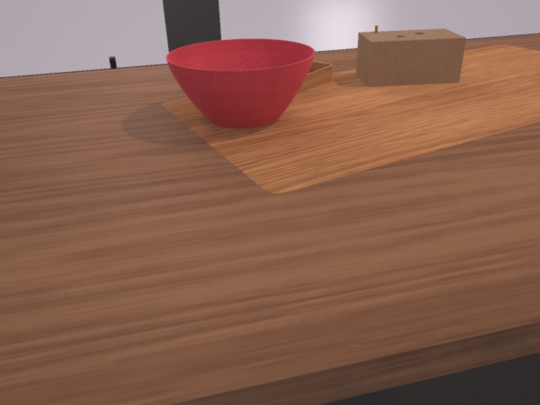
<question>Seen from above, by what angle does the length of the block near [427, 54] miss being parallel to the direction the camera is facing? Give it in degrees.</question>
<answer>86</answer>
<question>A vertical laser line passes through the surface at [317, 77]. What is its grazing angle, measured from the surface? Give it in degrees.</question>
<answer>0</answer>
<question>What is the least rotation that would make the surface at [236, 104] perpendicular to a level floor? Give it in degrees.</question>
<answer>31</answer>
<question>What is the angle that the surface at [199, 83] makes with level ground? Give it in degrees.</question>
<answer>69</answer>
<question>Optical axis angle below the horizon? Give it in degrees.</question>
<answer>29</answer>
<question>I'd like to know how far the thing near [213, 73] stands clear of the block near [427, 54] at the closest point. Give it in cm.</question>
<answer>12</answer>
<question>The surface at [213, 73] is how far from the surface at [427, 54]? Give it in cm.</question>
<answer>34</answer>
